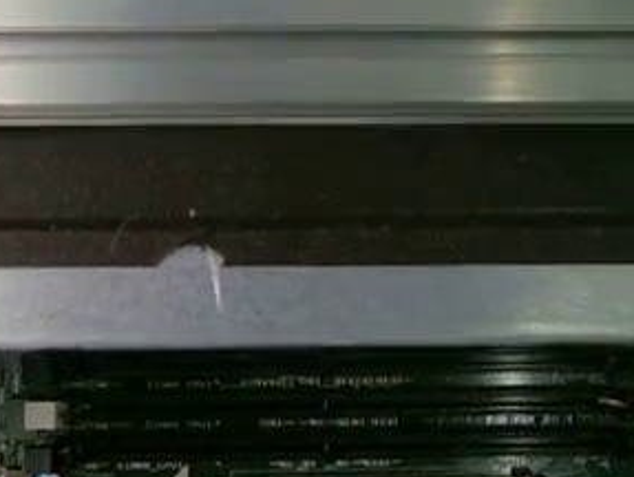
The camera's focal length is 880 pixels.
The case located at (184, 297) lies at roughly 2.8 in from the camera.
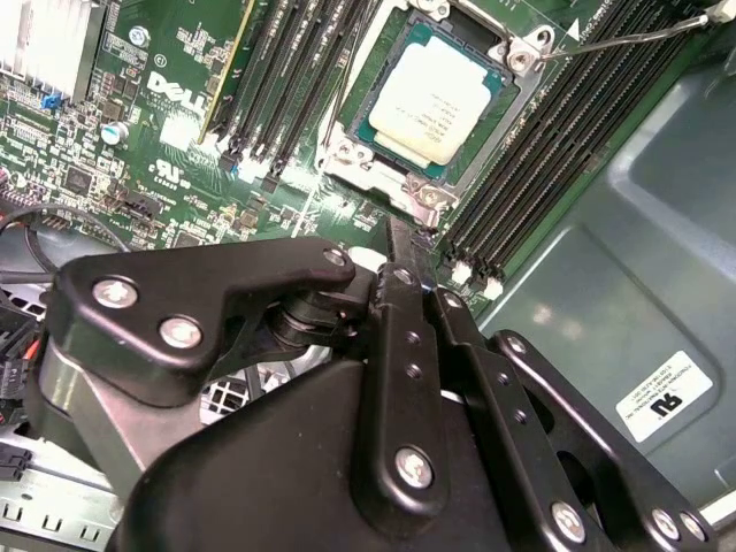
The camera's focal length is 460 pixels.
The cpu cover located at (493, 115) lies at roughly 8.1 in from the camera.
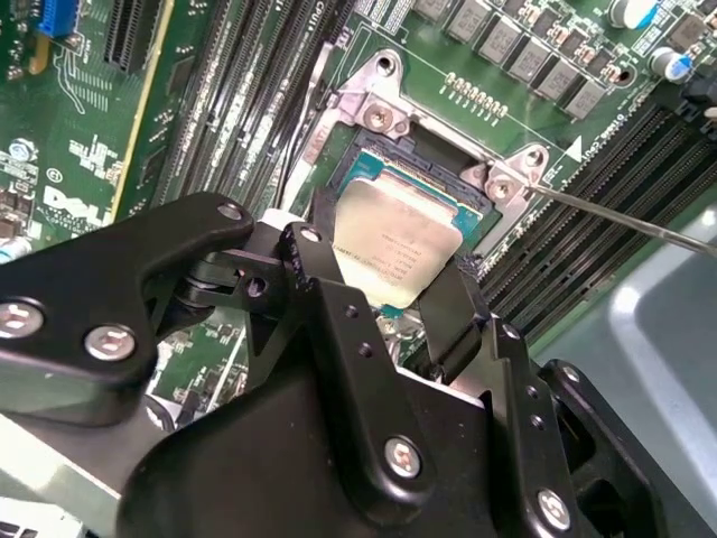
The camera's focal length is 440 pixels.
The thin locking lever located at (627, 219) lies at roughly 4.2 in from the camera.
